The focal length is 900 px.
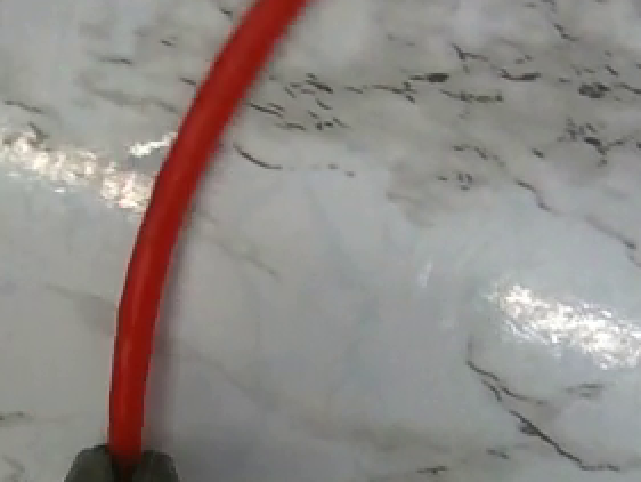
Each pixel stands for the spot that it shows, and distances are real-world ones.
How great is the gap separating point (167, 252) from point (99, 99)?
0.024 meters

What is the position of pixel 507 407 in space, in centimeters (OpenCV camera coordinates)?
(2.8, 2.5, 13.9)

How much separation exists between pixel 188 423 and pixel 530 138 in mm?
66

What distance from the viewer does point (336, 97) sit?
12.6cm

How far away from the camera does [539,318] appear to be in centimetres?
13.4

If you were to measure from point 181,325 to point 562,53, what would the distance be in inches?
2.53

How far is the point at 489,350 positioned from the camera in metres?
0.136

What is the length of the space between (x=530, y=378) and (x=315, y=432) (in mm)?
33

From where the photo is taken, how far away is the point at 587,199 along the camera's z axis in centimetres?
12.9

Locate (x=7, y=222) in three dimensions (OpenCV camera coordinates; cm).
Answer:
(-4.8, -0.3, 13.4)

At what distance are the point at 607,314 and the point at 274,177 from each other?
51mm

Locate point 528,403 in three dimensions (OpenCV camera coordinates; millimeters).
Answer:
(31, 24, 138)

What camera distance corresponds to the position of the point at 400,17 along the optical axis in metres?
0.123

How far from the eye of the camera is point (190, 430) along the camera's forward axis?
0.469 ft

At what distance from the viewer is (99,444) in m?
0.145

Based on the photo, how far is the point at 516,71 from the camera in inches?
4.90

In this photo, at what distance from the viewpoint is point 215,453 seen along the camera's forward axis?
5.67 inches

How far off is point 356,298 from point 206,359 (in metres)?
0.025
